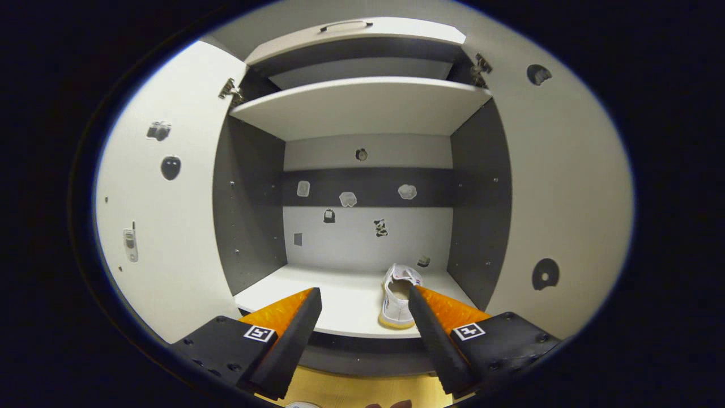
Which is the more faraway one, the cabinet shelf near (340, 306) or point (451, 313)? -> Checking the cabinet shelf near (340, 306) against point (451, 313), the farther from the camera turns out to be the cabinet shelf near (340, 306).
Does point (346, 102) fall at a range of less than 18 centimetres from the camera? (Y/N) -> N
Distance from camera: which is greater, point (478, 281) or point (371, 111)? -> Comparing point (478, 281) with point (371, 111), the object at greater depth is point (371, 111).
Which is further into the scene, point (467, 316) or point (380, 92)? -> From the camera's viewpoint, the farther of point (467, 316) and point (380, 92) is point (380, 92).
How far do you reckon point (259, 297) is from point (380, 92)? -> The actual distance between point (259, 297) and point (380, 92) is close to 50.9 centimetres.
